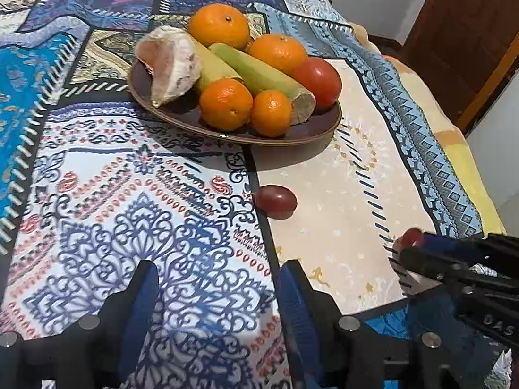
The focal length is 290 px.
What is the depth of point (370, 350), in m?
0.062
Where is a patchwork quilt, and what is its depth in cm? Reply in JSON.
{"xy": [13, 190], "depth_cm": 17.5}
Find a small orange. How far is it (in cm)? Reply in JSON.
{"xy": [226, 102], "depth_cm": 18.6}
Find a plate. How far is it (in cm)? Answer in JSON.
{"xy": [328, 122], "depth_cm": 23.0}
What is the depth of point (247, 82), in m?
0.229
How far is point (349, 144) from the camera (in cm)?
25.0
